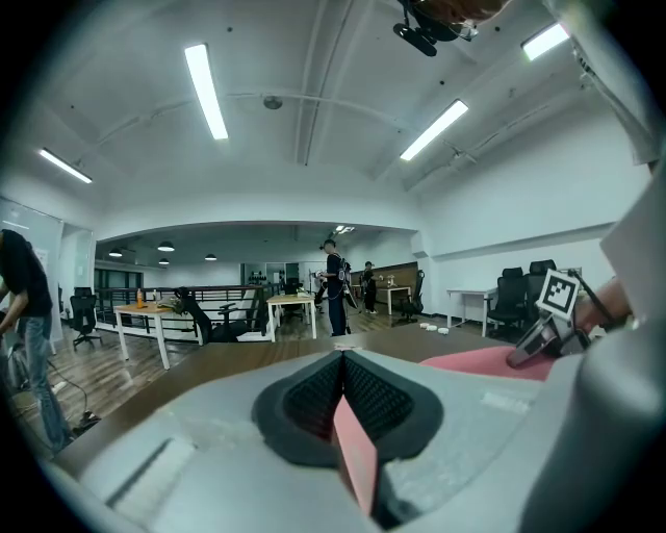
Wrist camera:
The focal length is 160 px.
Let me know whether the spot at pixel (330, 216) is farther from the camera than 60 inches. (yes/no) yes
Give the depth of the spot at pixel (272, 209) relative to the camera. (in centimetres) 251.0 centimetres
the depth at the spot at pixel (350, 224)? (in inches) 115.5 inches
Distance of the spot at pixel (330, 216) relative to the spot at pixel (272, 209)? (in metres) 1.042 metres
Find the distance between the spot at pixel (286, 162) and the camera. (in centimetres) 258.1 centimetres
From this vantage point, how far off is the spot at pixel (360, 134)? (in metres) 2.071 metres
